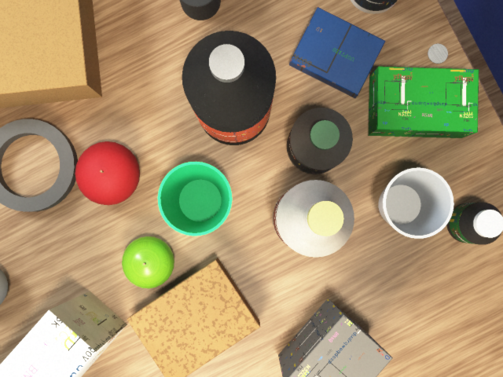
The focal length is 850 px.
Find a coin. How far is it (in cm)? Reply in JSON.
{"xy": [438, 53], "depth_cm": 102.9}
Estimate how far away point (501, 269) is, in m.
1.022
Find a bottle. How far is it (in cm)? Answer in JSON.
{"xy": [475, 223], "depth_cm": 92.3}
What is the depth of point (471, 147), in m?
1.027
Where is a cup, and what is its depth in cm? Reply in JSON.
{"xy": [416, 203], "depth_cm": 102.0}
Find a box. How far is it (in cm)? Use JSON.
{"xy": [336, 53], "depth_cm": 100.2}
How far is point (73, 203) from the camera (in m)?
1.024
